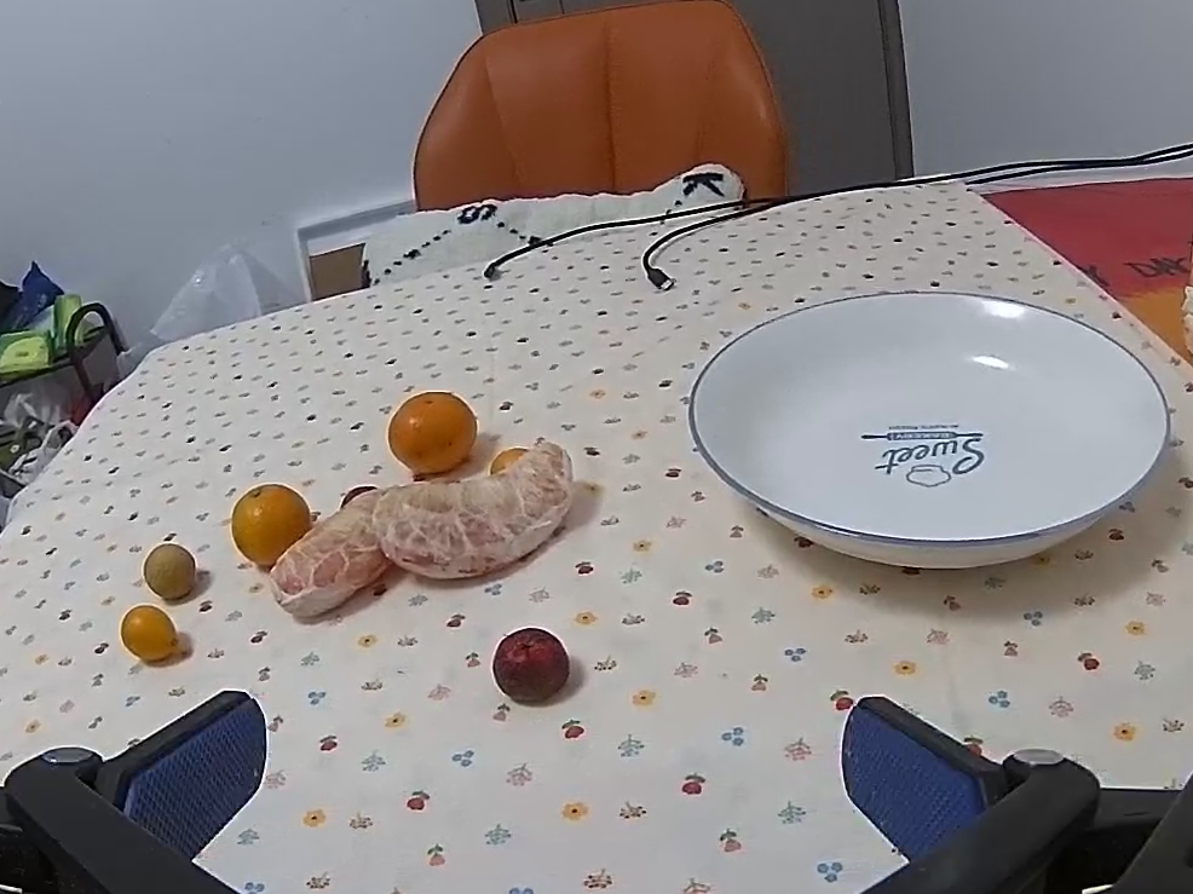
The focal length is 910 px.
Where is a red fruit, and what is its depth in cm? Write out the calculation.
Position in the image: (526, 665)
Edge pixels: (494, 678), (566, 653)
Size in the image = sqrt((566 - 494)^2 + (678 - 653)^2) = 76 px
True size ≈ 2.6 cm
Distance = focal length * true size / size in the image = 910 * 2.6 / 76 = 31.1 cm
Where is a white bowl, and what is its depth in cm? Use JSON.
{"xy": [937, 431], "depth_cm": 38.5}
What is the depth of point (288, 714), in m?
0.33
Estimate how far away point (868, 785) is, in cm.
11.8
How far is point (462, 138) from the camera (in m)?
1.08
